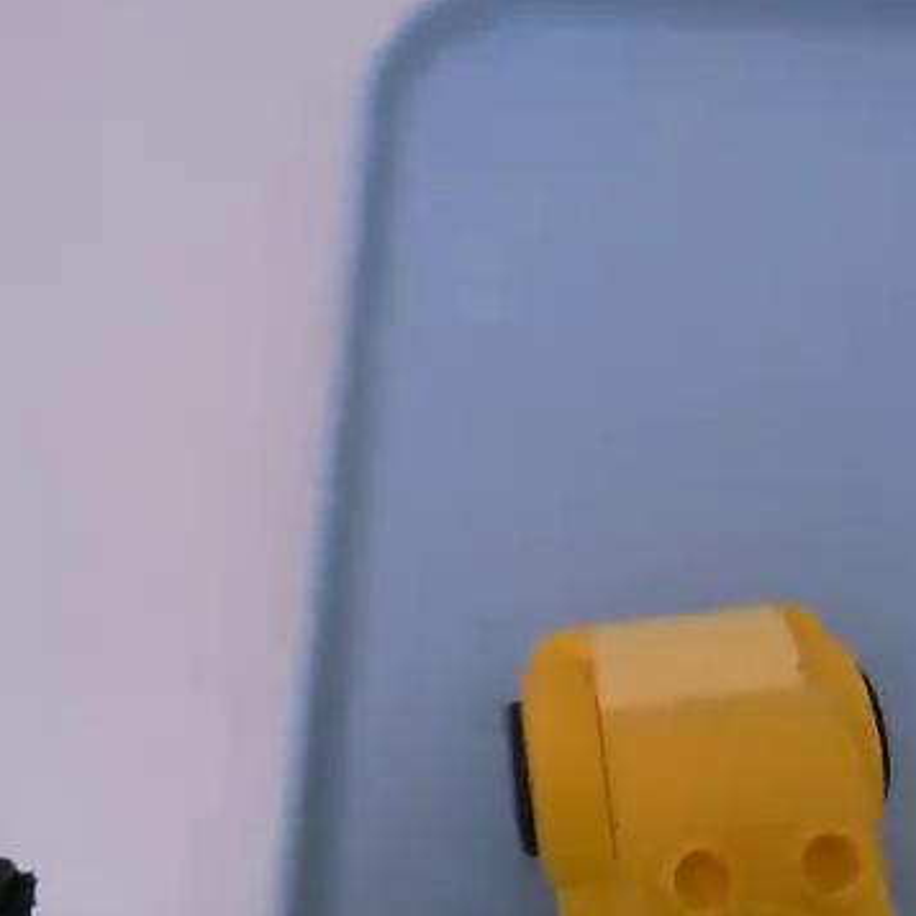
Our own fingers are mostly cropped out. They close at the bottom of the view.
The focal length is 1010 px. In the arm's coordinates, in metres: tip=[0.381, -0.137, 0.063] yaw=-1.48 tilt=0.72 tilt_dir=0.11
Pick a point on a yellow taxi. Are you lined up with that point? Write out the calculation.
Yellow taxi: at (732, 868)
Spot straight below the gripper: (534, 876)
Error right in the picture ≈ 0.026 m
Error up in the picture ≈ 0.002 m
Picture right, in the arm's axes = (cos(yaw), sin(yaw)) = (cos(-1.48), sin(-1.48)) = (0.091, -0.996)
Picture up, in the arm's axes = (-sin(yaw), cos(yaw)) = (0.996, 0.091)
Move = error right × picture right + error up × picture up = 0.026 × (0.091, -0.996) + 0.002 × (0.996, 0.091) = (0.004, -0.026) m
New position = tip + move = (0.381, -0.137) + (0.004, -0.026) = (0.385, -0.163) m
Distance to move = √(0.004² + (-0.026)²) = 0.026 m
Lined up (within 0.02 m)? 0.026 ≥ 0.02, so no
